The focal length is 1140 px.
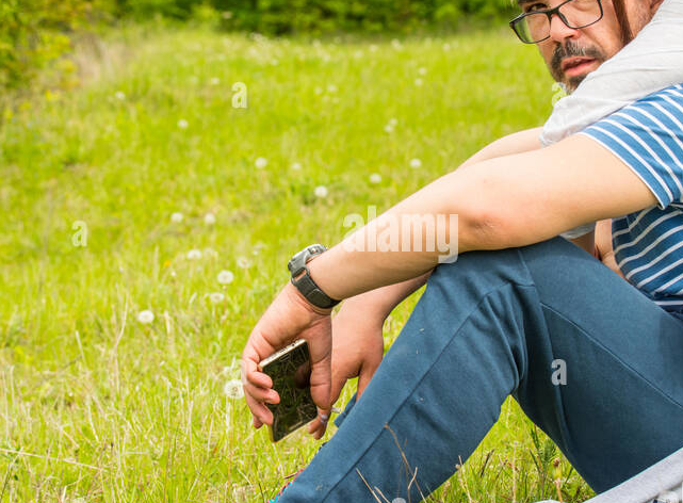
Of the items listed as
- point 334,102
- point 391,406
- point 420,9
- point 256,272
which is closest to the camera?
point 391,406

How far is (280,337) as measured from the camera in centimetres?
227

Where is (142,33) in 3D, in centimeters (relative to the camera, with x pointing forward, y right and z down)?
(1495, -255, -280)

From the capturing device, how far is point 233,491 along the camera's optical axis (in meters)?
2.81

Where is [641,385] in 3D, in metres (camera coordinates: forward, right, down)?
(1.97, 0.53, 0.23)

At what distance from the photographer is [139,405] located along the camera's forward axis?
134 inches

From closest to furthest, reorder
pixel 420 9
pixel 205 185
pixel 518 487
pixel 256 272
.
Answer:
1. pixel 518 487
2. pixel 256 272
3. pixel 205 185
4. pixel 420 9

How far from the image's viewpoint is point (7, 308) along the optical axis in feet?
15.3

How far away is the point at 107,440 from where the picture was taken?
3177mm

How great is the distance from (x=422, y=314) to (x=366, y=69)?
9.26 meters

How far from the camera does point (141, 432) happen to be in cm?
314

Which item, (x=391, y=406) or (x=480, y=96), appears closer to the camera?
(x=391, y=406)

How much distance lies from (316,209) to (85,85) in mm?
4790

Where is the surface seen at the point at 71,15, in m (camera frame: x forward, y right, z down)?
(9.31, -2.14, -1.88)

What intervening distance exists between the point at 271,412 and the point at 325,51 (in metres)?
11.3

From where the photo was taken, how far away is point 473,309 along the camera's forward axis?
1.97 m

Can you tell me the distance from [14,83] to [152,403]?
5904 mm

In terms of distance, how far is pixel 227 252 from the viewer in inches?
205

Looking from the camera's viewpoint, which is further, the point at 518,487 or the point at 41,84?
the point at 41,84

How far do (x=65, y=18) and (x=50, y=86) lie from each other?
555mm

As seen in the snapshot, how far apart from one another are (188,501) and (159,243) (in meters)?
3.30

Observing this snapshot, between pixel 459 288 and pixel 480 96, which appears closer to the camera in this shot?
pixel 459 288

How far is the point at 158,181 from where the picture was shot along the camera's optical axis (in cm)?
705
